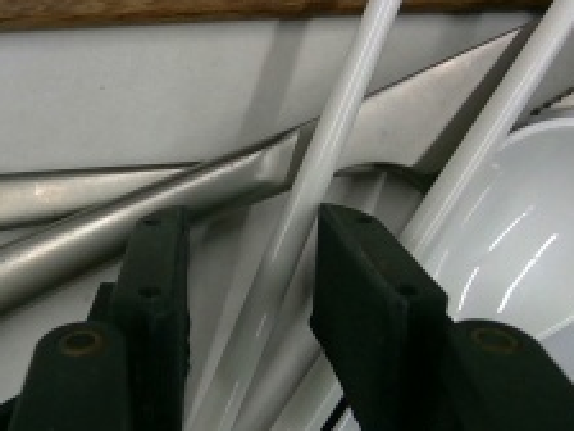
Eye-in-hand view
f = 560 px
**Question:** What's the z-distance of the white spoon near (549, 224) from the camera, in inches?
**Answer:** 4.8 in

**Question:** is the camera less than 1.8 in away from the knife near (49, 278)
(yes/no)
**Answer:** No

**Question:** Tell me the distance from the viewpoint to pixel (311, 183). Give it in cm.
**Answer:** 10.1 cm

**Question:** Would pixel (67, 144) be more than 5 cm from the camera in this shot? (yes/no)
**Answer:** Yes

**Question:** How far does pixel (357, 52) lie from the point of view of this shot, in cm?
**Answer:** 11.7 cm

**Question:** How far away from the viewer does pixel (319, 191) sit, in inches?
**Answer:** 4.0 in

